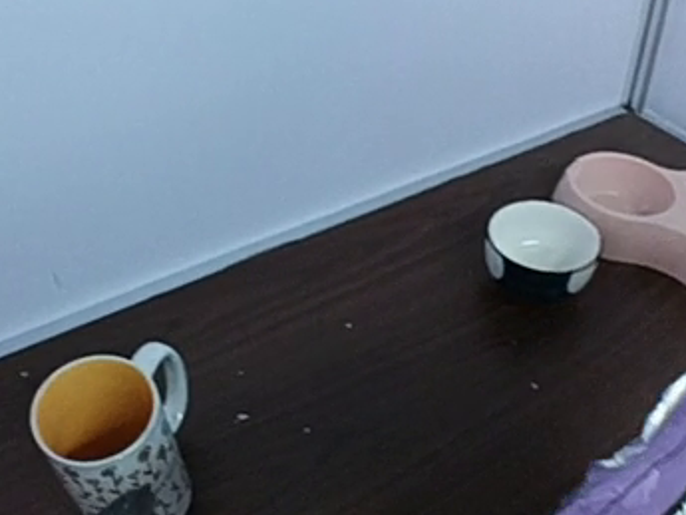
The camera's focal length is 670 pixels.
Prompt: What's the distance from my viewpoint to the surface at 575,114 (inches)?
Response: 36.9 inches

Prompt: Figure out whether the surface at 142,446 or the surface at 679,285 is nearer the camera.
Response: The surface at 142,446

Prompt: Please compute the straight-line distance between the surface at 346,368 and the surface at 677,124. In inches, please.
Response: 27.7 inches

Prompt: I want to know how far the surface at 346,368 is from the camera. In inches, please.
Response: 23.1 inches

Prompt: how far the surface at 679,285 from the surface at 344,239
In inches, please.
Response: 14.5 inches

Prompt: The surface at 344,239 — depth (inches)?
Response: 28.5 inches

